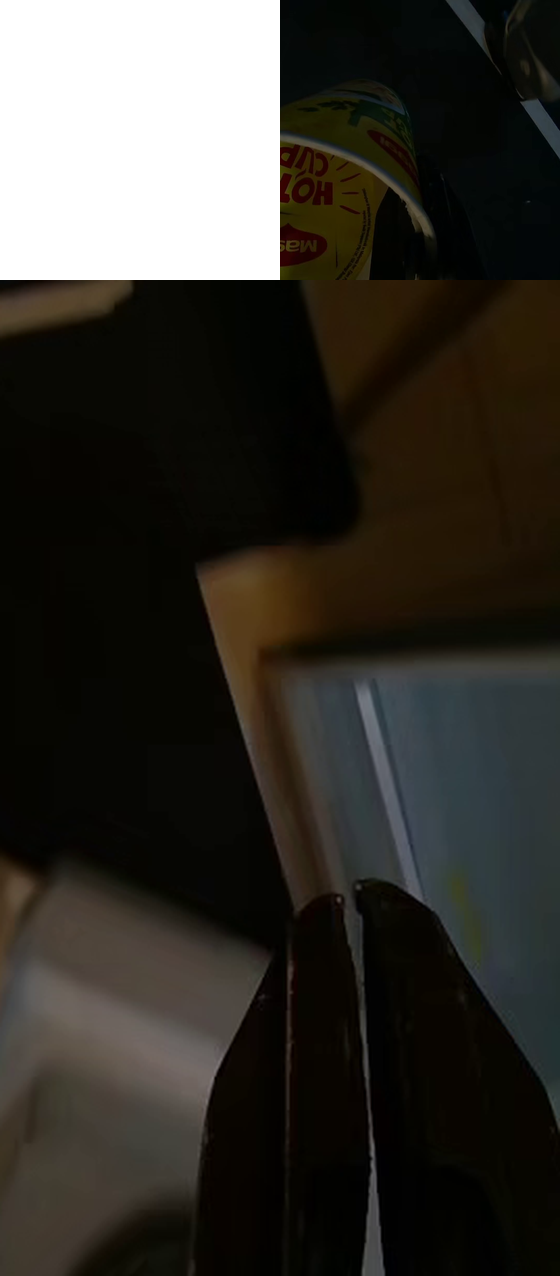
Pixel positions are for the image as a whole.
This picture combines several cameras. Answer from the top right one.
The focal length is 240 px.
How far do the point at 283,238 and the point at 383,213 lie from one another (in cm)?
6.6

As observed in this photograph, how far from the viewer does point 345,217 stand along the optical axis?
4.70 inches

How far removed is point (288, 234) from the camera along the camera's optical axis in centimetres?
10.5

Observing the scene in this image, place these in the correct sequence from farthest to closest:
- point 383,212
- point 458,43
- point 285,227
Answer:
point 458,43, point 285,227, point 383,212

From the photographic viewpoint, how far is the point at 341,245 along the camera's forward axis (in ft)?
0.37

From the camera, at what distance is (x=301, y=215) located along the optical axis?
4.34 inches

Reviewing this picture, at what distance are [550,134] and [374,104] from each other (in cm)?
57.4

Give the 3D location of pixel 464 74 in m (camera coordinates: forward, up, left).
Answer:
(0.524, 0.142, -0.097)

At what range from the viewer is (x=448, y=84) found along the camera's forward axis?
533mm

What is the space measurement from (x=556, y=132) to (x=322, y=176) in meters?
0.58

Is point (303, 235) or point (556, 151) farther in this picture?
point (556, 151)

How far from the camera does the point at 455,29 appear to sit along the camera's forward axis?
49.2 cm

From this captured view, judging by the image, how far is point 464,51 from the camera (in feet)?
1.66

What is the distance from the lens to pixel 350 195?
12.4cm

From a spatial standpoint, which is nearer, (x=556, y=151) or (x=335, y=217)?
(x=335, y=217)

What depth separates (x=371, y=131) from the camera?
0.230 feet

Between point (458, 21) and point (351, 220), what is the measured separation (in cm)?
47.7

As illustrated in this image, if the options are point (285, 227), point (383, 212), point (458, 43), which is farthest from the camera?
point (458, 43)

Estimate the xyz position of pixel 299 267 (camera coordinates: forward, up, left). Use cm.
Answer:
(10.3, -5.8, 5.5)

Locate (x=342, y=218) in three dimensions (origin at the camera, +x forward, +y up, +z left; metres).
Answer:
(0.119, -0.040, 0.040)

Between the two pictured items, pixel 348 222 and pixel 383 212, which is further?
pixel 348 222

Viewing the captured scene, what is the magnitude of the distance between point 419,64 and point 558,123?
34.1 centimetres
